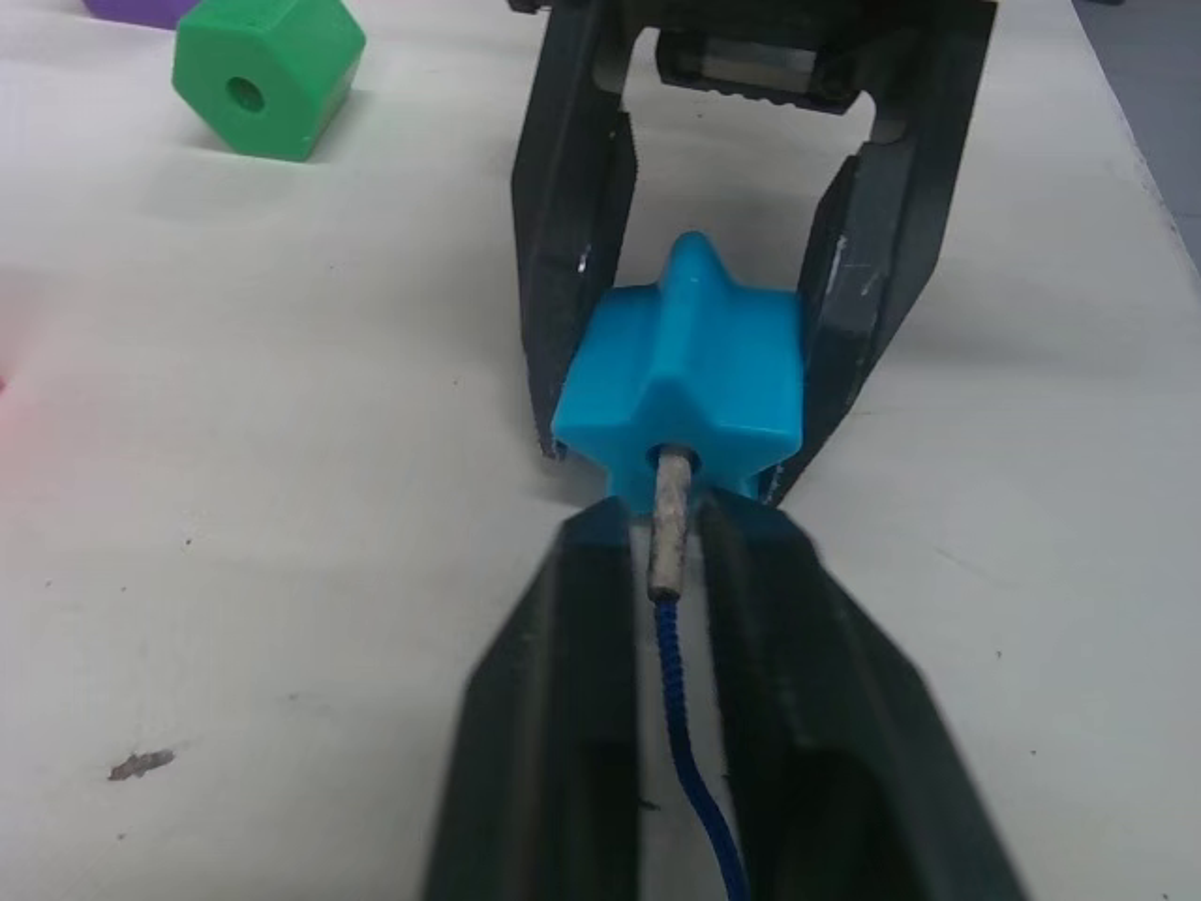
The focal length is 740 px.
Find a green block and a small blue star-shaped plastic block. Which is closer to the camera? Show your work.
Green block: pixel (265, 66), depth: about 15.3 cm
Small blue star-shaped plastic block: pixel (685, 361), depth: about 9.3 cm
Comparison: 9.3 < 15.3
Closer to the camera: small blue star-shaped plastic block
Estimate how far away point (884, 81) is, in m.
0.113
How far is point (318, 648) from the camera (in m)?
0.104
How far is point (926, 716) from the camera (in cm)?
6.4
